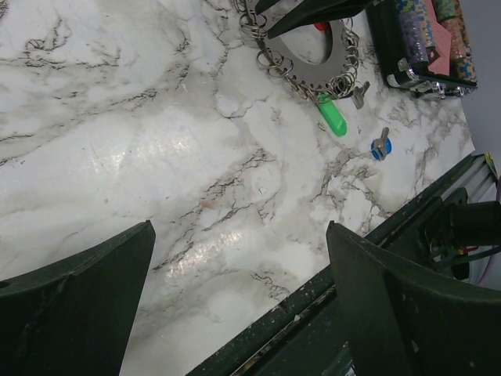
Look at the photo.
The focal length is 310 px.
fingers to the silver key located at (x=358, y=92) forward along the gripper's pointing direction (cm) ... 24
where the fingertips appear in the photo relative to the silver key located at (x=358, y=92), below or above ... below
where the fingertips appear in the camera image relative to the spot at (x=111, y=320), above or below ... above
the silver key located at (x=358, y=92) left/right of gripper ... right
